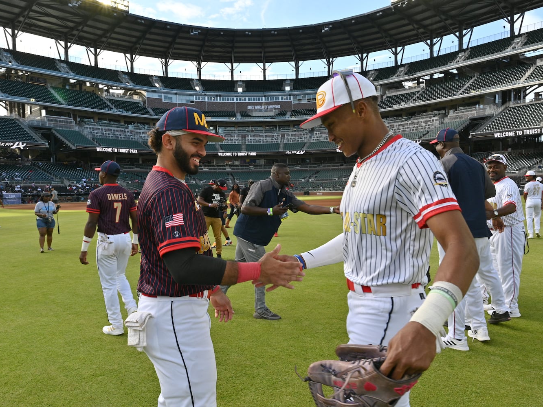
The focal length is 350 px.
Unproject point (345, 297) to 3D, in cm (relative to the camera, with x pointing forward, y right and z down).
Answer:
(662, 137, 175)

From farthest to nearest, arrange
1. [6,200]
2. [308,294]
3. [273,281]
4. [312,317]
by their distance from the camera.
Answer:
[6,200]
[308,294]
[312,317]
[273,281]

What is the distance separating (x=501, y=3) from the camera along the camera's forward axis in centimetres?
4444

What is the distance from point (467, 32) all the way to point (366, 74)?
623 inches

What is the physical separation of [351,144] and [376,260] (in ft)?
2.39

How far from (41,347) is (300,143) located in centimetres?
5918

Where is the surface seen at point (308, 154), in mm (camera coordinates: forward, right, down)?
(61740, 6488, -8596)

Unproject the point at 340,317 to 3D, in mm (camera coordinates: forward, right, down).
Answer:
(5633, 1094, 1802)

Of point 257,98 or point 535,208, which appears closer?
point 535,208

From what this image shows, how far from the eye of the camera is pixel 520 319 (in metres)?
5.37

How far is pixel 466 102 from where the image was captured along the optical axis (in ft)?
163

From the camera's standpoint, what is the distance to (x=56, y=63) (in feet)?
168

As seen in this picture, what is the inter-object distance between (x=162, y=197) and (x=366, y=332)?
1.49 metres

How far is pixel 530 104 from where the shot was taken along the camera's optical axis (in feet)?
139

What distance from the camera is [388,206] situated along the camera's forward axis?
2.01 m

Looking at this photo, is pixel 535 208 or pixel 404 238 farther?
pixel 535 208

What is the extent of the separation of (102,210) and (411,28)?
5860cm

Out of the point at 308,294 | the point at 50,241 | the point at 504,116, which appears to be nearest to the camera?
the point at 308,294

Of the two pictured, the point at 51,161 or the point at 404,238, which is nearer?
the point at 404,238

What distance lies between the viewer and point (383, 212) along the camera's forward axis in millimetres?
2035

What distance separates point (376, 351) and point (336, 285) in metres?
5.92

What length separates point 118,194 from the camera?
5573 mm

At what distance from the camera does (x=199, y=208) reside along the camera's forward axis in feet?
8.24
